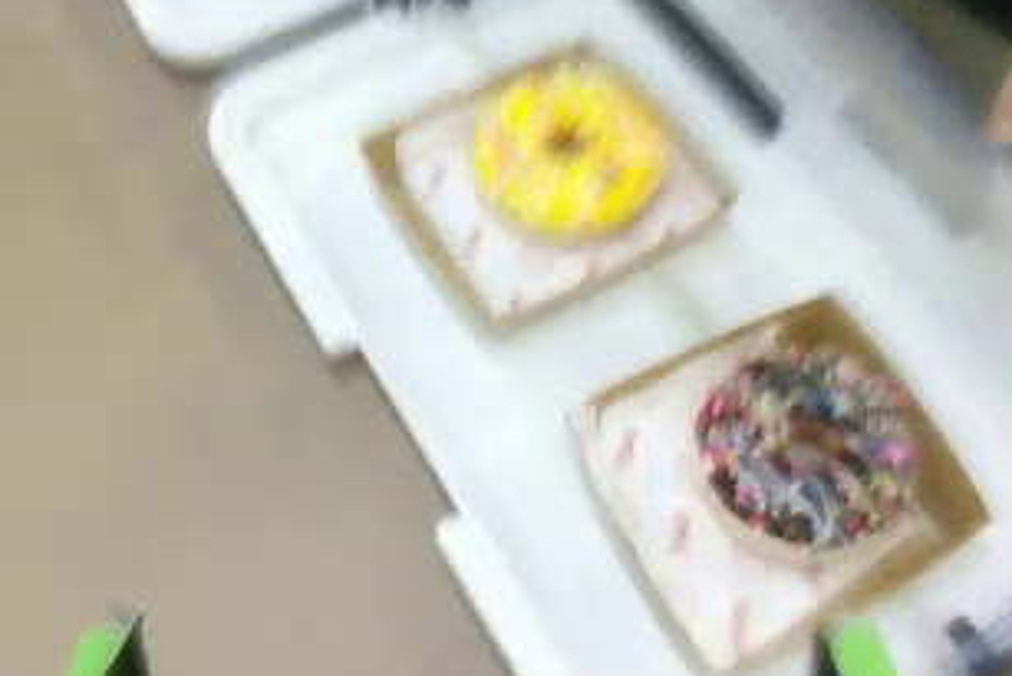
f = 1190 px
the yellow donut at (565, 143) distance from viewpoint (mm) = 577
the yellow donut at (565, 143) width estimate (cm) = 9.5
